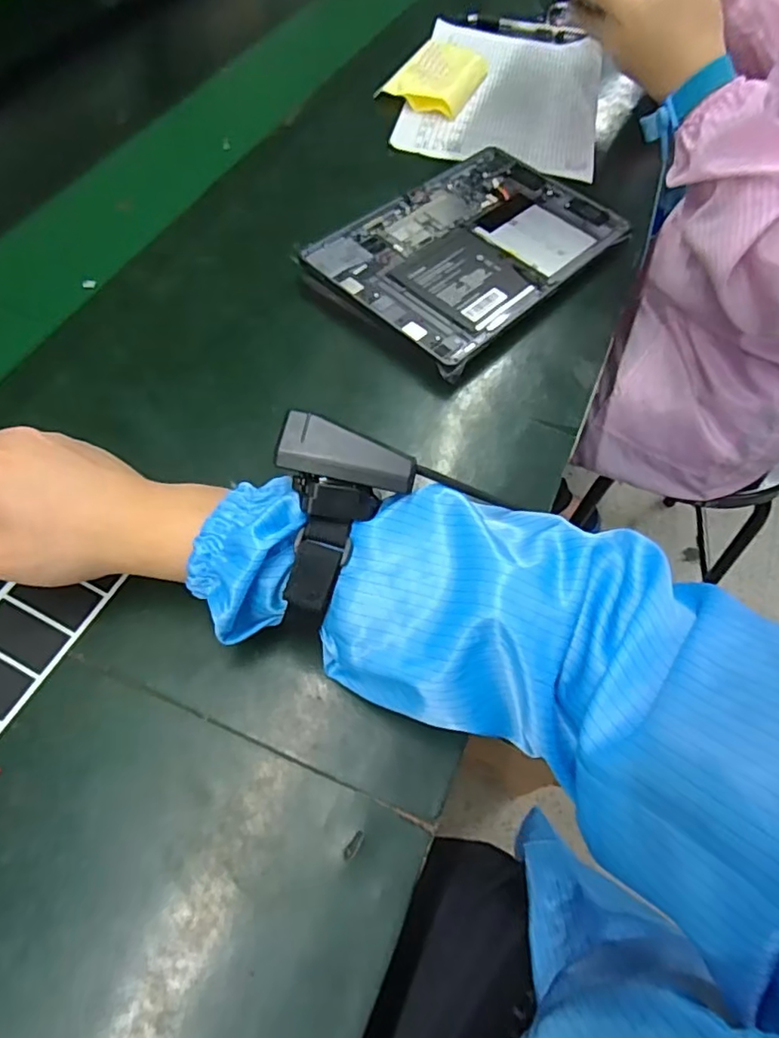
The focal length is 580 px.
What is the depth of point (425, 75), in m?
0.629
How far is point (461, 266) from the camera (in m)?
0.486
